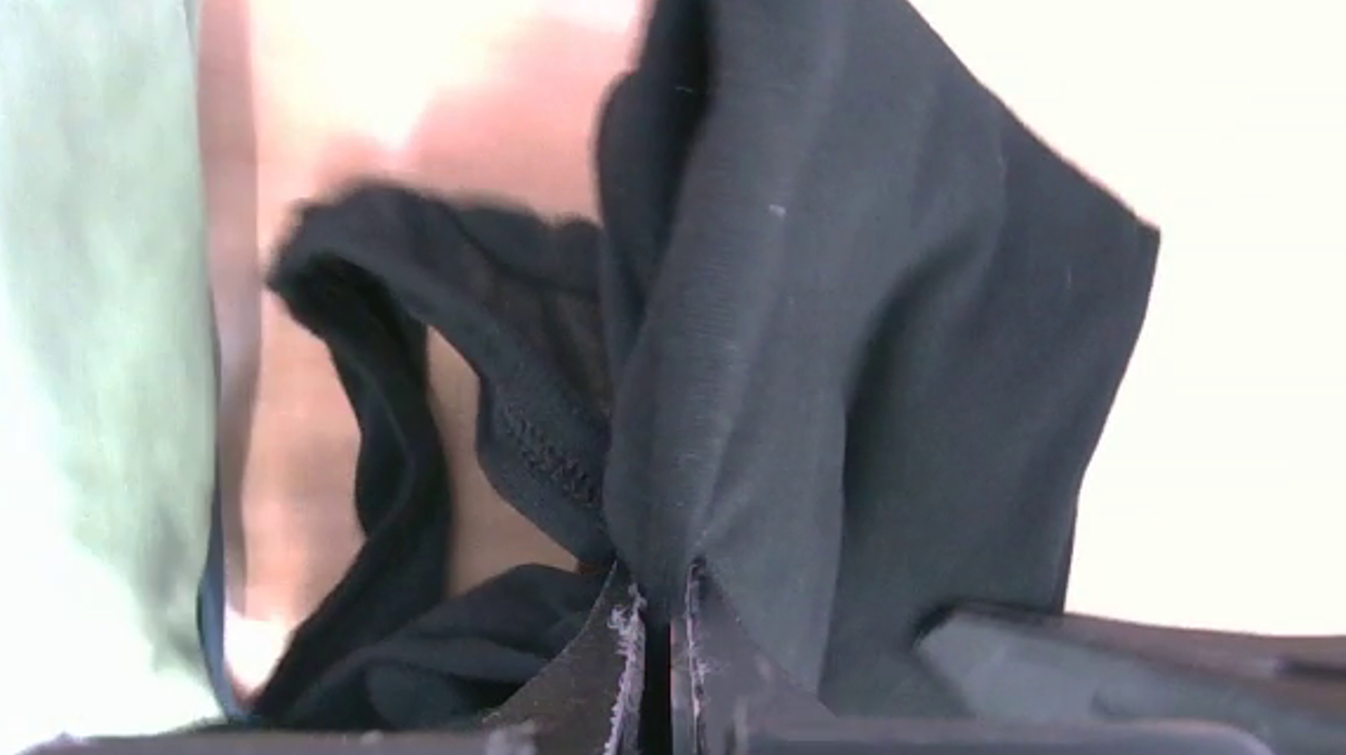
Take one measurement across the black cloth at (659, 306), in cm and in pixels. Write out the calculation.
Actual size ≈ 19.7 cm
Edges: (290, 306), (1144, 306)
Apparent size = 1144 − 290 = 854 px
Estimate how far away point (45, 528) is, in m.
0.171
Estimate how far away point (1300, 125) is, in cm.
34.3
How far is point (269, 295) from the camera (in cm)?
21.0
